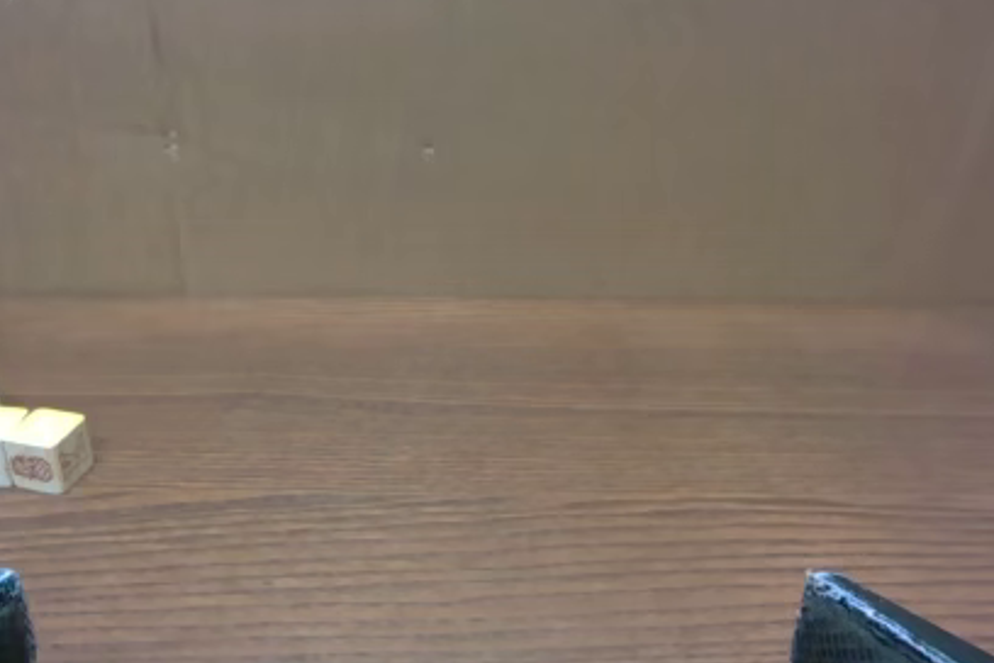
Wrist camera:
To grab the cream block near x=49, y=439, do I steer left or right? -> left
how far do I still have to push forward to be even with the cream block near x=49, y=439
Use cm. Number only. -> 26.4
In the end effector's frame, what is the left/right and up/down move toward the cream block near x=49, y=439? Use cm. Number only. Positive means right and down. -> (-18.2, 14.6)
